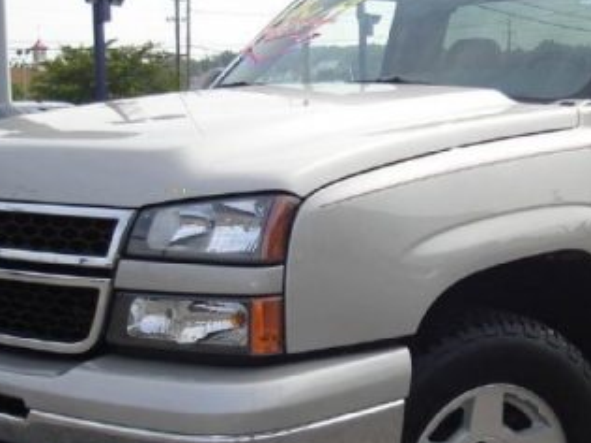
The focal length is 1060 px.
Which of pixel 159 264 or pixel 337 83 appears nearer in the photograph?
pixel 159 264

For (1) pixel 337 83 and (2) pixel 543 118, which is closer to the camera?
(2) pixel 543 118

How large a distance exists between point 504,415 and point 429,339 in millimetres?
371

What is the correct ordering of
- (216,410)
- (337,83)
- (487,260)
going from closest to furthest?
(216,410), (487,260), (337,83)

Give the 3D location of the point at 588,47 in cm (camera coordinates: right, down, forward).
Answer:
(92, -55, 330)

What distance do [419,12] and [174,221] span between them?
5.88 feet

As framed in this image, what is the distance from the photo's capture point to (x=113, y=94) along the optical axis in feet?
169

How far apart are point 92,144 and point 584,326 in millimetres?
1518

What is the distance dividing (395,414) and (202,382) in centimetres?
44

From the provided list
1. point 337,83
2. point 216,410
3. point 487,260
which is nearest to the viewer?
point 216,410

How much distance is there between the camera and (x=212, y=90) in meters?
3.80

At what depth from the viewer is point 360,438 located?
2267mm

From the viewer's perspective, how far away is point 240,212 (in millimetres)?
2264

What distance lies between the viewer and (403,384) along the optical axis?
2.33 meters

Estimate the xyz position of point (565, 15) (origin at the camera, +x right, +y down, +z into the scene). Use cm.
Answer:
(87, -67, 340)

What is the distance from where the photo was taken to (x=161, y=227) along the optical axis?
2.29 meters

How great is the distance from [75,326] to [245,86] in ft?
5.28

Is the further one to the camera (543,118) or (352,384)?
(543,118)

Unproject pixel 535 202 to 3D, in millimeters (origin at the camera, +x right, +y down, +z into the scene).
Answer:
(625, -49, 2727)

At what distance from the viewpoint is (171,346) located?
2269 millimetres

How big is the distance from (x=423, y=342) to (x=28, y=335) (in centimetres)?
92

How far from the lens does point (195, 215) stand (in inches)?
89.8

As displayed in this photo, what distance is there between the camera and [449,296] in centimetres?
265
